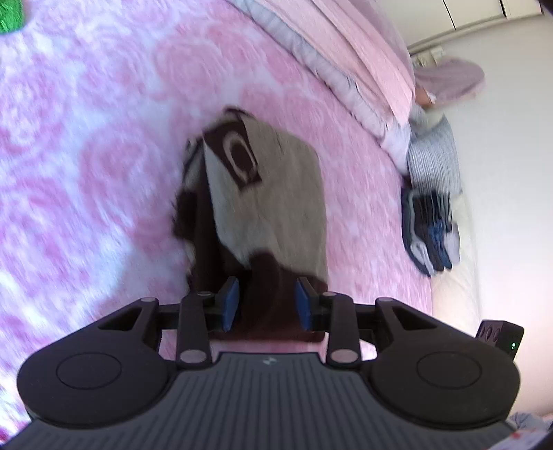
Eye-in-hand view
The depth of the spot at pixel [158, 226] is 0.226 metres.
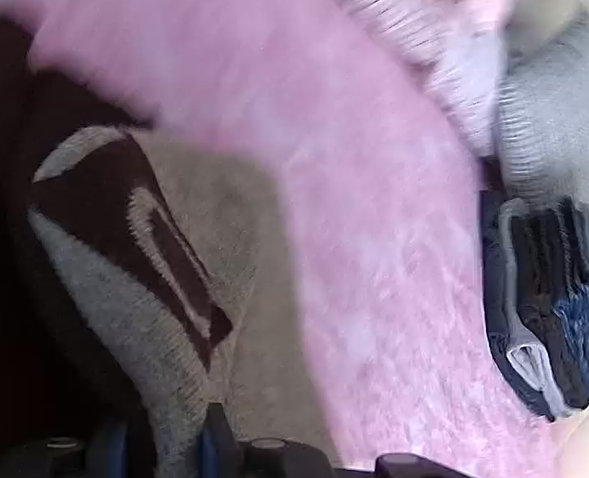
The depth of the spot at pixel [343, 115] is 0.571 metres.
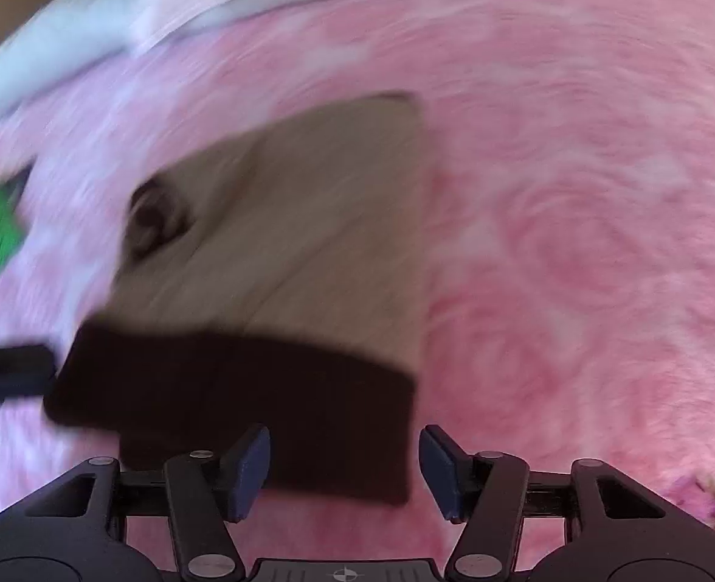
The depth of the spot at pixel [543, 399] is 0.236 metres.
